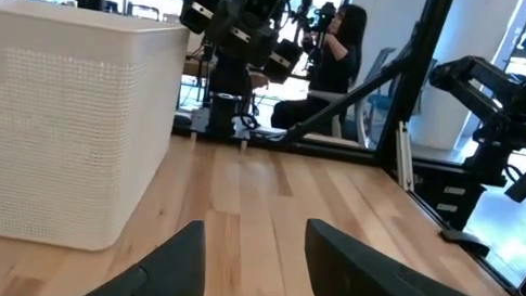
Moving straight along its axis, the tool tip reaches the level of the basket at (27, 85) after 7.4 inches.
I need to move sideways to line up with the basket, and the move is 6.7 inches to the left.
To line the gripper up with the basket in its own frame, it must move 1.1 inches up.
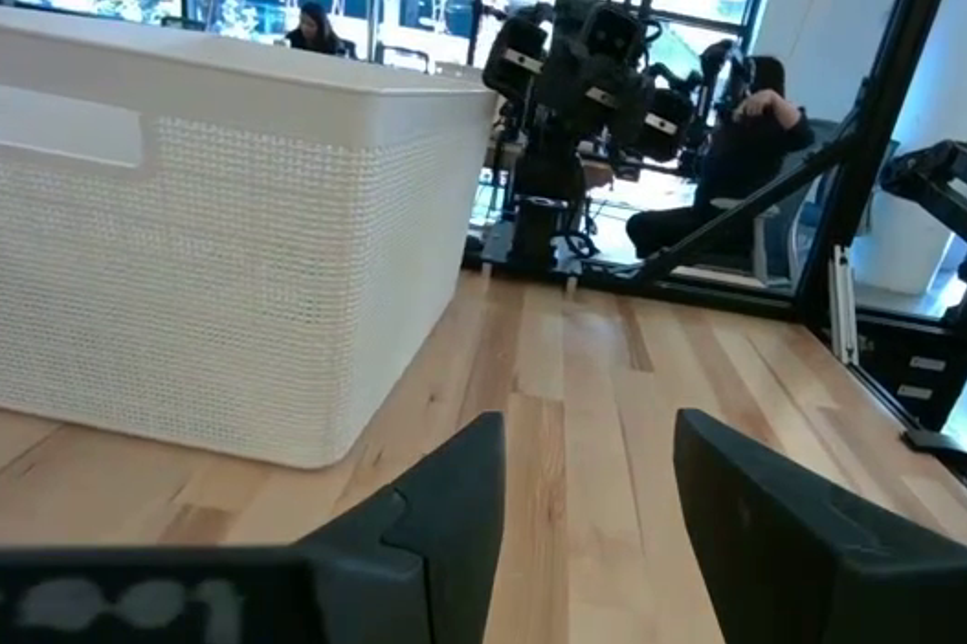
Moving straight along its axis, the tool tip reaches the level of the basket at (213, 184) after 7.4 inches.
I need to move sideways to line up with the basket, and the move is 6.5 inches to the left.
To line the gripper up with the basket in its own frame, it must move 1.1 inches up.
